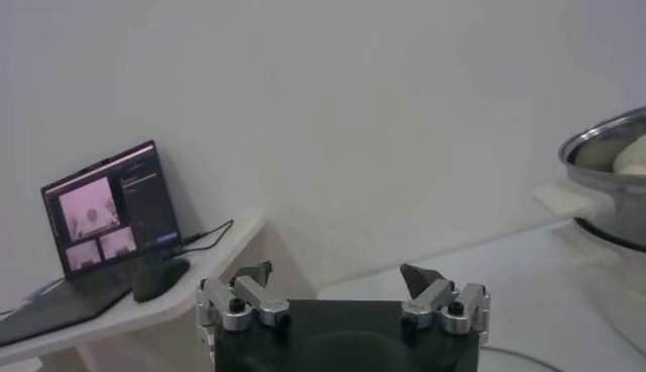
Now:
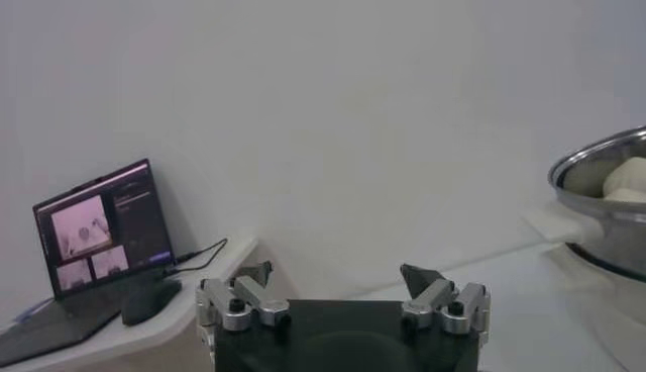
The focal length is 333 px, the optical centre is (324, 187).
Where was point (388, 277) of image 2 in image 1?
[396, 259]
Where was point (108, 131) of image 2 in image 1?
[113, 113]
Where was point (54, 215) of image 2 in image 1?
[61, 197]
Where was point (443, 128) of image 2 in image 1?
[451, 108]
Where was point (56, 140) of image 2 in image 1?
[61, 121]
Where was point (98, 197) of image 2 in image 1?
[105, 179]
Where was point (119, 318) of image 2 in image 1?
[130, 296]
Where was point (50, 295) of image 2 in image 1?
[61, 275]
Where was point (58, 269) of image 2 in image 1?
[67, 250]
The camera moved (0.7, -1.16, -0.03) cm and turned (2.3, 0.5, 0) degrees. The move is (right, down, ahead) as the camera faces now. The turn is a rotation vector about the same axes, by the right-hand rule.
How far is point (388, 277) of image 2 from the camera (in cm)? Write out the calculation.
Match in image 1: (396, 259)
Lens distortion: small
Without the rotation = (396, 259) rotated by (-2.3, -0.5, 0) degrees = (394, 273)
Parallax in x = 394 − 388 = 6 px, too small to triangulate
Estimated depth ≈ 72.3 cm
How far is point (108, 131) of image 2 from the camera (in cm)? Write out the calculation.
Match in image 1: (113, 113)
Lens distortion: small
Without the rotation = (113, 113) rotated by (-2.3, -0.5, 0) degrees = (111, 127)
Parallax in y = 127 − 131 = -4 px, too small to triangulate
Estimated depth ≈ 75.3 cm
